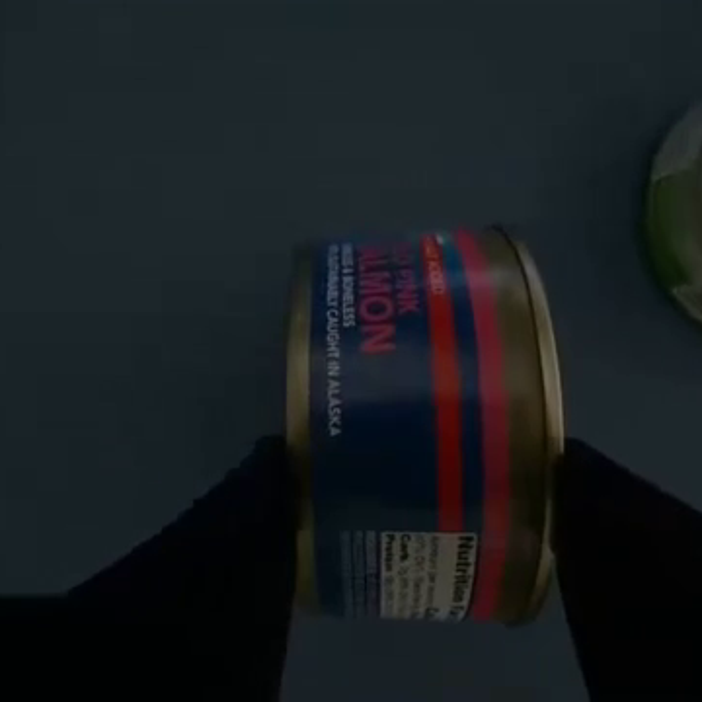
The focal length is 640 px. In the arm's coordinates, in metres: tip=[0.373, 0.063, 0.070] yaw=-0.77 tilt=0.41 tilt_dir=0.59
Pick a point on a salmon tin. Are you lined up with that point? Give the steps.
Salmon tin: at (418, 420)
Where the gripper would land: (415, 462)
Offset right in the image ≈ -0.002 m
Offset up in the image ≈ 0.008 m
Image right, in the arm's axes = (cos(yaw), sin(yaw)) = (cos(-0.77), sin(-0.77)) = (0.718, -0.696)
Image up, in the arm's axes = (-sin(yaw), cos(yaw)) = (0.696, 0.718)
Move = offset right × image right + offset up × image up = -0.002 × (0.718, -0.696) + 0.008 × (0.696, 0.718) = (0.004, 0.007) m
Goal = tip + move = (0.373, 0.063) + (0.004, 0.007) = (0.377, 0.070) m
Length of the move = √(0.004² + 0.007²) = 0.008 m
Lined up (within 0.02 m)? 0.008 < 0.02, so yes
